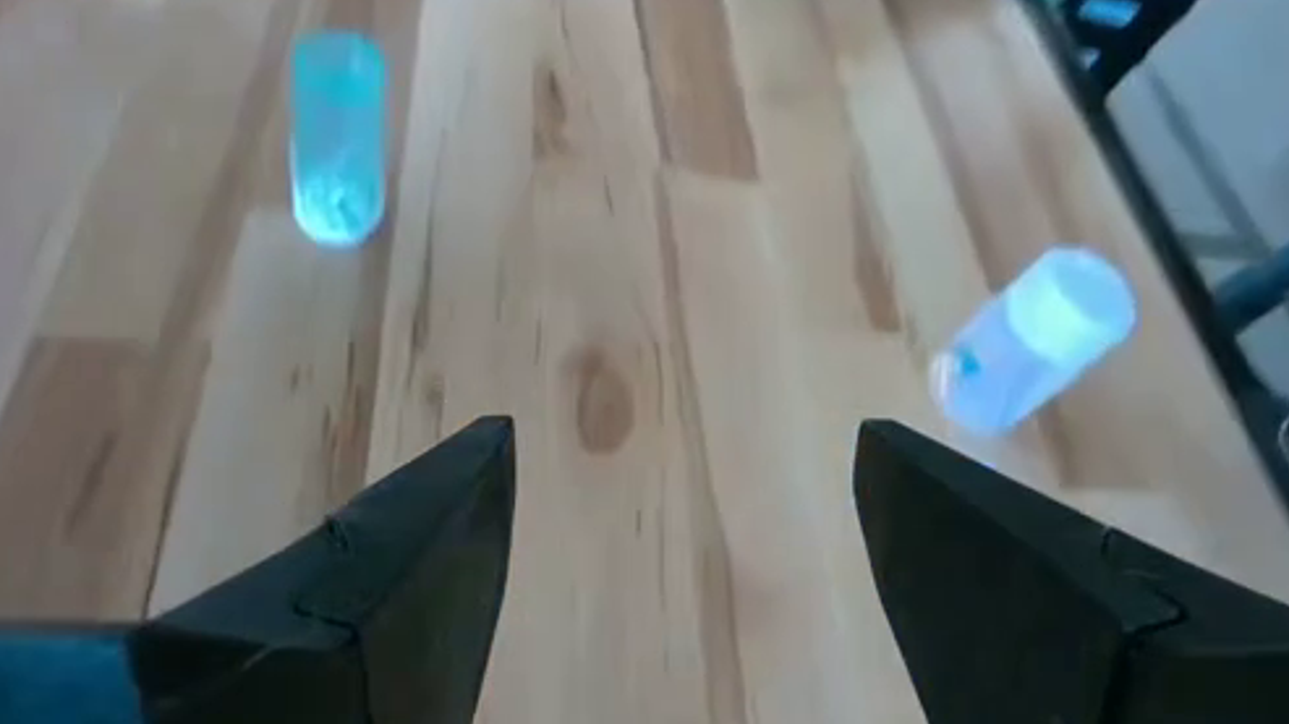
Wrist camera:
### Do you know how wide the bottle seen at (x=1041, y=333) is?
32 millimetres.

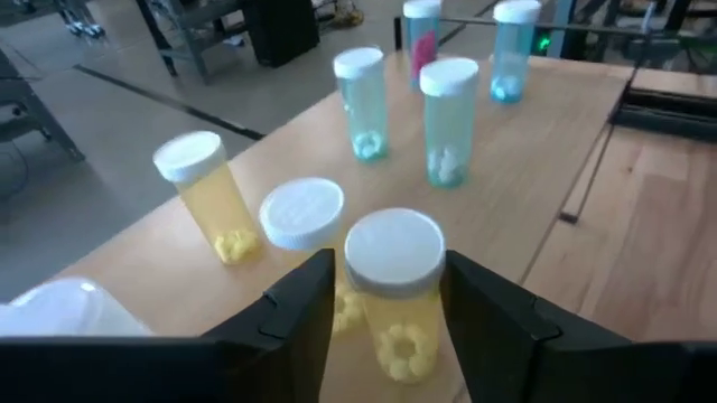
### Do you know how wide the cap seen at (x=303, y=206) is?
26 millimetres.

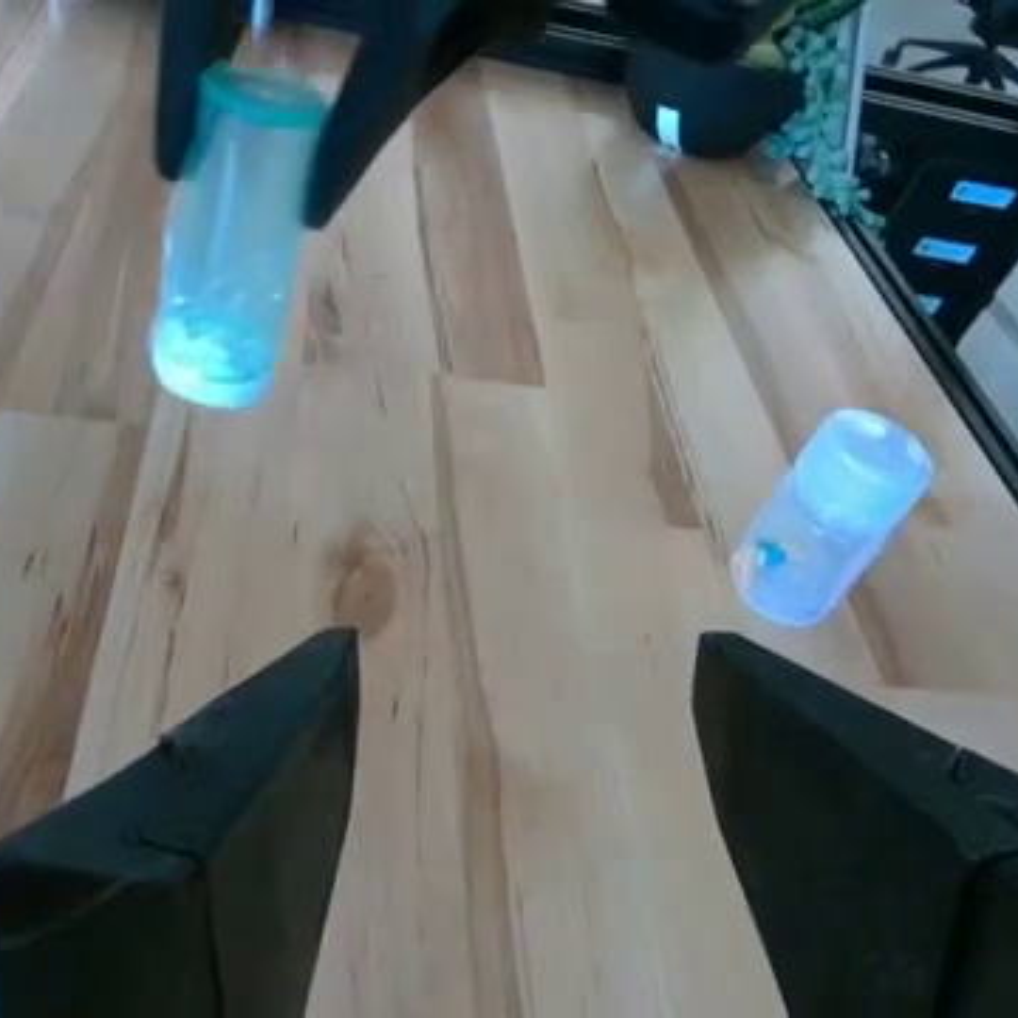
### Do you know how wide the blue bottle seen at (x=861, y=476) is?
32 millimetres.

